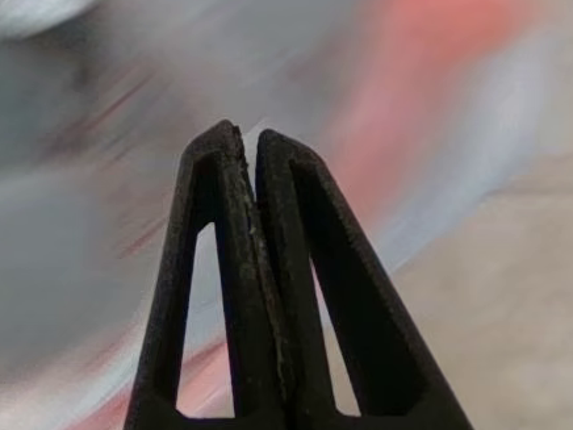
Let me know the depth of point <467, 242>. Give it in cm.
45.8 cm
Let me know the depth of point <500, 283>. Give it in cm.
46.3 cm
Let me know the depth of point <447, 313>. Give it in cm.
47.7 cm
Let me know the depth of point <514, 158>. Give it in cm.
43.0 cm
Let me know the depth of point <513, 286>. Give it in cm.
46.2 cm
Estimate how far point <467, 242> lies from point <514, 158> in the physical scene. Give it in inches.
2.1 in
